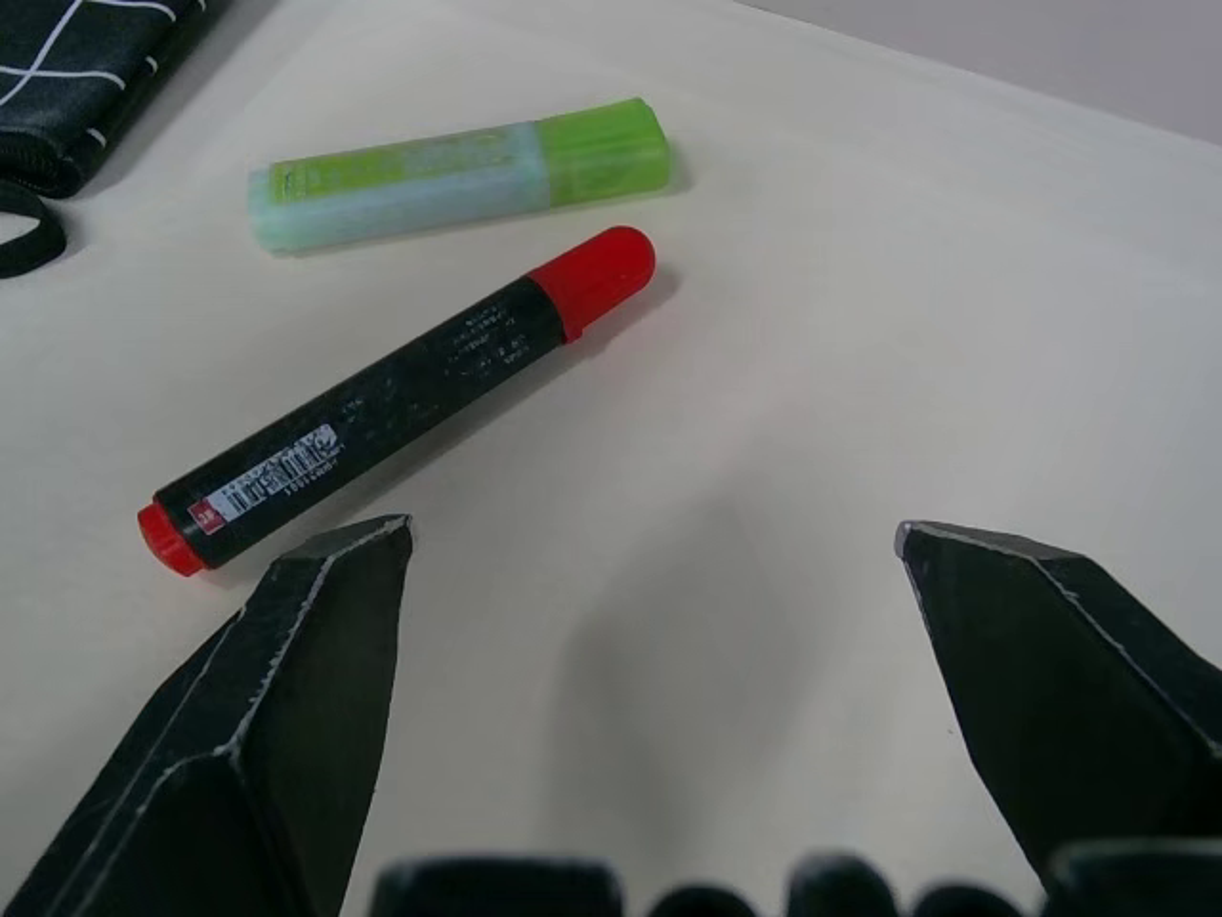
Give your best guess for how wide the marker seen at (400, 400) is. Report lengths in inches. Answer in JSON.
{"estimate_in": 0.7}

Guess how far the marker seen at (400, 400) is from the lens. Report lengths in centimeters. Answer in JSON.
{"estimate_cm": 16.0}

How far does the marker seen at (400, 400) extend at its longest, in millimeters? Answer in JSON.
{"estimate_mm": 129}

